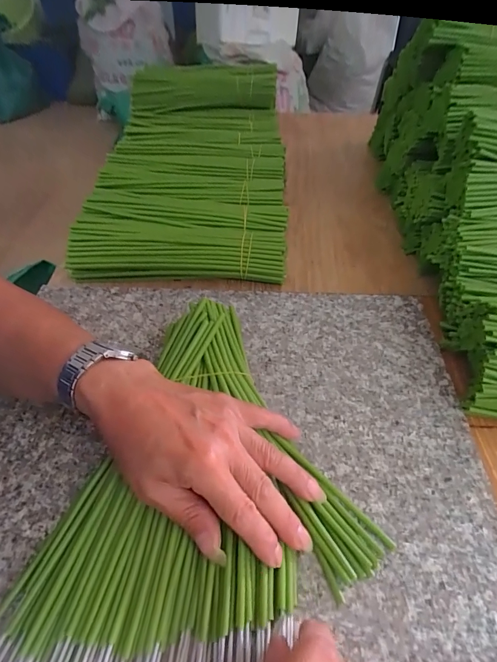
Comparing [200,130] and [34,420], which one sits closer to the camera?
[34,420]

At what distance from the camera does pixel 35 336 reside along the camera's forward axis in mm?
316

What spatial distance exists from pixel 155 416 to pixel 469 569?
0.800 ft

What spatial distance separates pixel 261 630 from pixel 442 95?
0.563 m

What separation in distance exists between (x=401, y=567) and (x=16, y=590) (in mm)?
266

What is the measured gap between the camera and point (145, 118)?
688 millimetres

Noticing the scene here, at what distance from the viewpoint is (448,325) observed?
0.417 m

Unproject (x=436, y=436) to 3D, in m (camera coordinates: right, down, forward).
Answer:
(0.164, 0.092, 0.337)

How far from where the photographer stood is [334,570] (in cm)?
26.7

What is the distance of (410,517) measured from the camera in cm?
29.3

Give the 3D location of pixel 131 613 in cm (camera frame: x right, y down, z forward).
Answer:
(-7.3, 17.7, 24.1)

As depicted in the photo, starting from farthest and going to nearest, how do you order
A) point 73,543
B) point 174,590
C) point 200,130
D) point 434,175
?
point 200,130
point 434,175
point 73,543
point 174,590

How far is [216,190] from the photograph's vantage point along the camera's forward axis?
0.542 m

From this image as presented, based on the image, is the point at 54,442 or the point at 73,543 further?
the point at 54,442

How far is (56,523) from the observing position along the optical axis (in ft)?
0.959

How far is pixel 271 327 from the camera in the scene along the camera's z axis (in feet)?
1.388

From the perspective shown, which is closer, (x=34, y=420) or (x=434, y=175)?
(x=34, y=420)

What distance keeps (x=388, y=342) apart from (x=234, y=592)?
276 millimetres

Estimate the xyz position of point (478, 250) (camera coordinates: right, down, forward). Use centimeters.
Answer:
(23.3, -8.1, 39.1)

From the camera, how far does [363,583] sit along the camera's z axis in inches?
10.37

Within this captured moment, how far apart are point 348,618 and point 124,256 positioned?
41.6cm

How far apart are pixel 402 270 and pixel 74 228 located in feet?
1.391

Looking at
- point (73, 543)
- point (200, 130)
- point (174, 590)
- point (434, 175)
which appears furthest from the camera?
point (200, 130)
